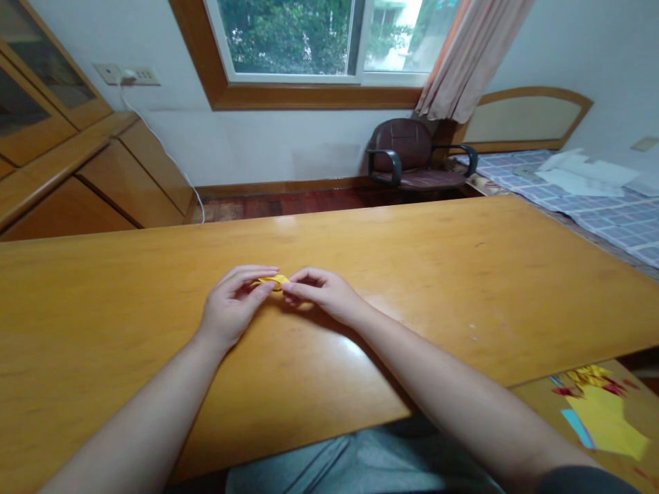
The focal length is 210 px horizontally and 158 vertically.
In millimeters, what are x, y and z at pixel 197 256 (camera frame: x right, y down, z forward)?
(-263, 26, 425)

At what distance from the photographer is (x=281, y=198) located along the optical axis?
173.3cm

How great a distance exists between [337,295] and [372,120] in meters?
1.792

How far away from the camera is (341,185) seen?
1.857m

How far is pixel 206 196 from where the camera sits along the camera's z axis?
1.804 m

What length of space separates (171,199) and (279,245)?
4.331 feet

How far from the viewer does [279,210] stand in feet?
5.354

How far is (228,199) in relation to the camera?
5.801 feet

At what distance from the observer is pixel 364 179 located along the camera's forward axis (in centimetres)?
189.7

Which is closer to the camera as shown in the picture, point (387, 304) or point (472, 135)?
point (387, 304)

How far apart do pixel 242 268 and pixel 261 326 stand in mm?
132

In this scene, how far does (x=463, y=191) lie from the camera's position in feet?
4.782

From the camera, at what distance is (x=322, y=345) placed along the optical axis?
0.310 meters

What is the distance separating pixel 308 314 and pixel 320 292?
3.56 inches

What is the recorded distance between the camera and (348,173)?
5.800 ft

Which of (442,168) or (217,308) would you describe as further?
(442,168)

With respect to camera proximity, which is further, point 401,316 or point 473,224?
point 473,224

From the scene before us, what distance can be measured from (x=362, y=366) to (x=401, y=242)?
319 mm

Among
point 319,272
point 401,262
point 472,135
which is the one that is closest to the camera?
point 319,272

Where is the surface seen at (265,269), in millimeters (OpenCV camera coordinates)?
(-86, 40, 288)

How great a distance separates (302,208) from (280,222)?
118.9 centimetres

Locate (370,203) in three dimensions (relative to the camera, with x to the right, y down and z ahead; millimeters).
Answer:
(358, -515, 1901)

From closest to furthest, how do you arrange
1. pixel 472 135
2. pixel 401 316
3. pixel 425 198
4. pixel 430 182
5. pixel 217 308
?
1. pixel 217 308
2. pixel 401 316
3. pixel 430 182
4. pixel 472 135
5. pixel 425 198
